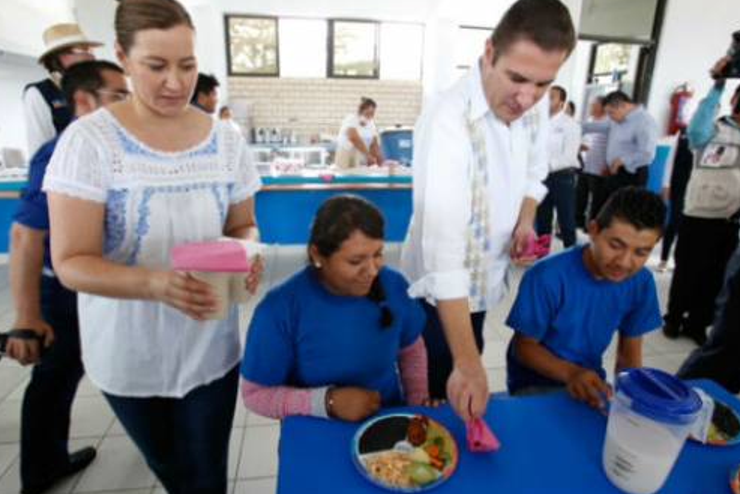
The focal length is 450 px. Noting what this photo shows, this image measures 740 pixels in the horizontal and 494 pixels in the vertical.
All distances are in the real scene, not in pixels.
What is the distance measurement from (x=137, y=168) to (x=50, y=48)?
2058 mm

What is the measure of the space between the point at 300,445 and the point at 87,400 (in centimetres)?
203

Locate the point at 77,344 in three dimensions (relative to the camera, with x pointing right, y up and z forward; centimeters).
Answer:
(-103, -35, 159)

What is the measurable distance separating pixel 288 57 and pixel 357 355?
799cm

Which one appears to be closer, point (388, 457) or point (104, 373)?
point (388, 457)

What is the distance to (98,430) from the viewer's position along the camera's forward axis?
7.03 feet

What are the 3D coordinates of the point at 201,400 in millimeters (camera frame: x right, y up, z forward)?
(-424, -387, 1131)

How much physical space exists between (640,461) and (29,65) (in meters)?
7.18

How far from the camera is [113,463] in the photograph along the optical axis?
194 centimetres

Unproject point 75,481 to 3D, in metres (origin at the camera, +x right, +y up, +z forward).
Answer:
(-1.20, -0.96, 1.84)

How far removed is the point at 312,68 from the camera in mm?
8196

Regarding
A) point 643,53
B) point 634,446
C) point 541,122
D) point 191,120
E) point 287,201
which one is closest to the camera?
point 634,446

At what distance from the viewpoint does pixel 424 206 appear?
45.5 inches

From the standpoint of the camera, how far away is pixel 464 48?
28.3 ft

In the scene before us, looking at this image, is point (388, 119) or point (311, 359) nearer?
point (311, 359)

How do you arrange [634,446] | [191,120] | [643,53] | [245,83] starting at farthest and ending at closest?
[245,83] → [643,53] → [191,120] → [634,446]

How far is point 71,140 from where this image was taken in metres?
0.90

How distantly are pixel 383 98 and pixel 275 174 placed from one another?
5.04 m

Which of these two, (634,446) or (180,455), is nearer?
(634,446)

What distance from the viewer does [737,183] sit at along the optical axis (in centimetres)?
268

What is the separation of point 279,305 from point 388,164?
378 cm

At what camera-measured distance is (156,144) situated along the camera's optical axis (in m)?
0.97

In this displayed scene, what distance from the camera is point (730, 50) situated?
9.29ft
